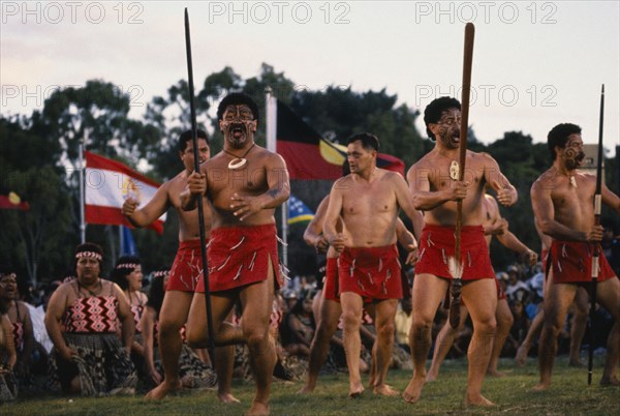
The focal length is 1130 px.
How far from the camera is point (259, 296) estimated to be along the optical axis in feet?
26.4

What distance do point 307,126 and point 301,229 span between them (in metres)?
30.9

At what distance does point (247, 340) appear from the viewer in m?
7.99

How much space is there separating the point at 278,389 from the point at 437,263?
12.5ft

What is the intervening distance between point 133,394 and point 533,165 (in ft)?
114

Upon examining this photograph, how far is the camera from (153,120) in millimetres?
60750

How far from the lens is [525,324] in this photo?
738 inches

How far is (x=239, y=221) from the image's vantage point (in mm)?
8352

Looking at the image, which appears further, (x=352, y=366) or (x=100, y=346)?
(x=100, y=346)

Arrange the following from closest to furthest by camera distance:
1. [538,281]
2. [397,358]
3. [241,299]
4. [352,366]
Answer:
[241,299] < [352,366] < [397,358] < [538,281]

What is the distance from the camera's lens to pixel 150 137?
5881cm

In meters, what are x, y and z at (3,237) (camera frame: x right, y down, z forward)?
(-14.96, 1.44, 54.94)

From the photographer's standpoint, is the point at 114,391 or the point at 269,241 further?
the point at 114,391

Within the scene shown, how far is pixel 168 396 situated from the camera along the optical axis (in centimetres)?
1094

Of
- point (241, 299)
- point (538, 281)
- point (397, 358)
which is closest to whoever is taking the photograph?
point (241, 299)

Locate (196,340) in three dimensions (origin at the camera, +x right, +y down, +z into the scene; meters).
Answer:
(-0.84, 0.98, 8.31)

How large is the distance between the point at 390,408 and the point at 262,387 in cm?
128

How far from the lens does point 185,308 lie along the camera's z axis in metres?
9.73

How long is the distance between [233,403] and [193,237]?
1.48 meters

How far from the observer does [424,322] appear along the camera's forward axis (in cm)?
866

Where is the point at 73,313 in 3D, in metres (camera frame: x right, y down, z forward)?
(-2.57, 1.14, 12.23)

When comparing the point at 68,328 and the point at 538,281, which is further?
the point at 538,281

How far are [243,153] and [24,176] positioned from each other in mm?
46037
